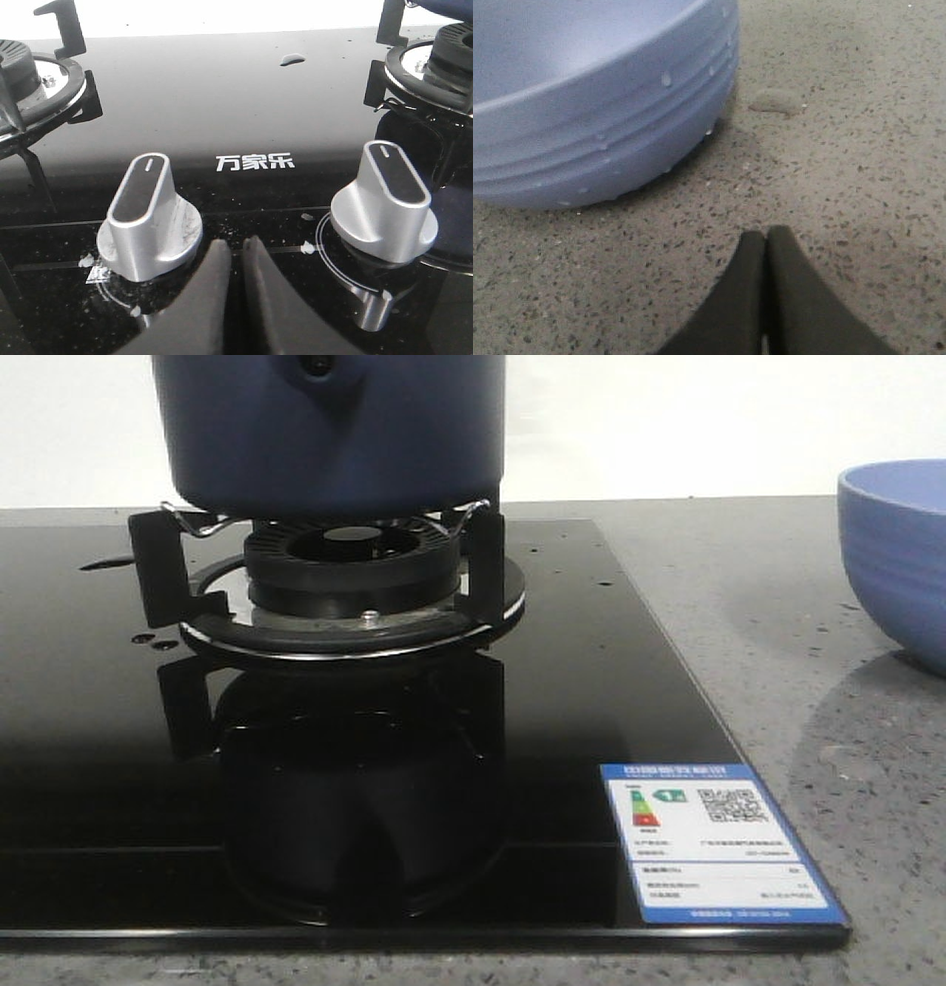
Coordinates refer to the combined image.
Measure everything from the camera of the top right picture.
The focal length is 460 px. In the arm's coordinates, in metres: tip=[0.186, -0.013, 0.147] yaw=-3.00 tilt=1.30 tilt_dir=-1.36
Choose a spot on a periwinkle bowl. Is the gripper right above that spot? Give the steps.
Periwinkle bowl: at (594, 71)
Where the gripper would land: (797, 329)
Gap right in the picture ≈ -0.036 m
Gap up in the picture ≈ 0.036 m
Picture right, in the arm's axes = (cos(yaw), sin(yaw)) = (cos(-3.00), sin(-3.00)) = (-0.990, -0.141)
Picture up, in the arm's axes = (-sin(yaw), cos(yaw)) = (0.141, -0.990)
Move = gap right · picture right + gap up · picture up = -0.036 · (-0.990, -0.141) + 0.036 · (0.141, -0.990) = (0.041, -0.031) m
Target = tip + move = (0.186, -0.013) + (0.041, -0.031) = (0.227, -0.044) m
Distance to move = √(0.041² + (-0.031)²) = 0.051 m
Lined up (within 0.02 m)? 0.051 ≥ 0.02, so no
